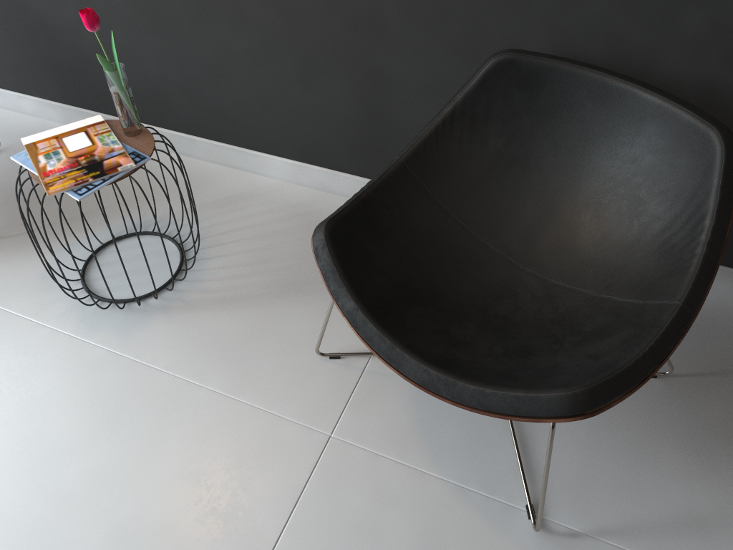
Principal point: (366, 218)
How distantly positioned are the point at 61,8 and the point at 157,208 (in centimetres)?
78

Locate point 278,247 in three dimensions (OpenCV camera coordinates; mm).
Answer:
(-283, 93, 2039)

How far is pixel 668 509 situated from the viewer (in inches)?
54.7

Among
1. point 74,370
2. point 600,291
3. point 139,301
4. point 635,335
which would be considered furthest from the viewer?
point 139,301

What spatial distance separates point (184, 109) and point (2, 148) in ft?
2.64

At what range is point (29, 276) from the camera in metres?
1.95

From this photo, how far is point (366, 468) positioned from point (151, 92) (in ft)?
5.07

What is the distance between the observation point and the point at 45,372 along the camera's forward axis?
1.68 metres

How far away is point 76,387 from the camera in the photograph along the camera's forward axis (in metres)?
1.65

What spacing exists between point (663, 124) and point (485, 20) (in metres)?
0.52

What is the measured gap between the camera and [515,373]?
49.0 inches

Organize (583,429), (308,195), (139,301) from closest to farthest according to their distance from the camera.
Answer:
(583,429)
(139,301)
(308,195)

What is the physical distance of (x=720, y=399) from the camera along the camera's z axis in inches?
62.8

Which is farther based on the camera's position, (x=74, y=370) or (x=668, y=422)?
(x=74, y=370)

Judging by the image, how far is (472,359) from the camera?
4.27 ft

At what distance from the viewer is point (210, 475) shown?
1460 mm

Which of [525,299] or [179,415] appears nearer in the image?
[525,299]

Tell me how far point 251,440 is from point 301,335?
331mm

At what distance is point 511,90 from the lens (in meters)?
1.58

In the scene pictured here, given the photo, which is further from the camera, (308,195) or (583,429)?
(308,195)

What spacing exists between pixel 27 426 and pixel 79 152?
70cm

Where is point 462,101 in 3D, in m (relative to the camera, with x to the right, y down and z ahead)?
(0.24, -0.30, 1.60)

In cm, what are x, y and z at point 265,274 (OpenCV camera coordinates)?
(-31, 17, 195)
